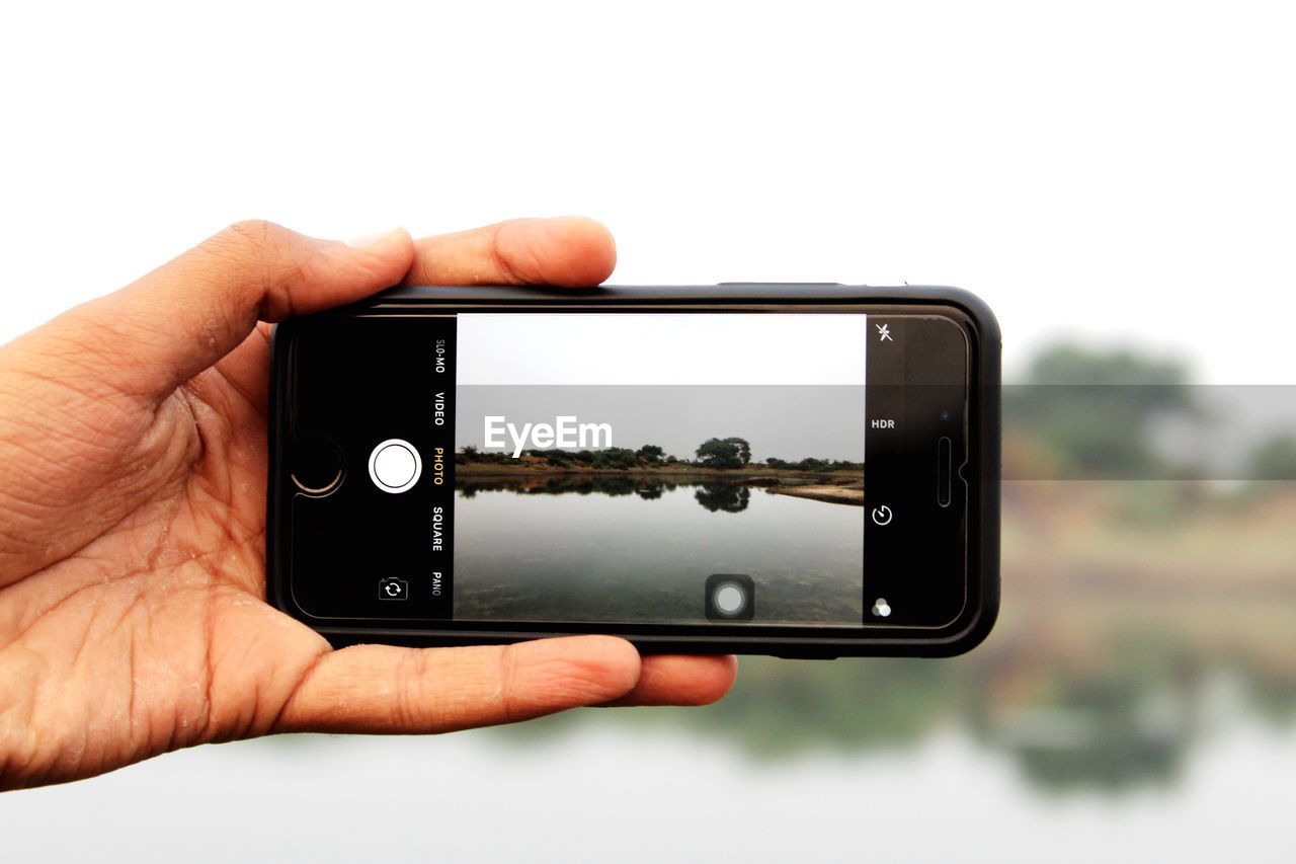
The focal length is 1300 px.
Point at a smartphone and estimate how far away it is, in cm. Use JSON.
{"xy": [640, 466], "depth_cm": 25.1}
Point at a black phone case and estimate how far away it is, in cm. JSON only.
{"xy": [685, 299], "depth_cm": 25.4}
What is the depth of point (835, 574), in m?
0.250
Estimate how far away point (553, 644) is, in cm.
24.8
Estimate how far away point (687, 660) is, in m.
0.257
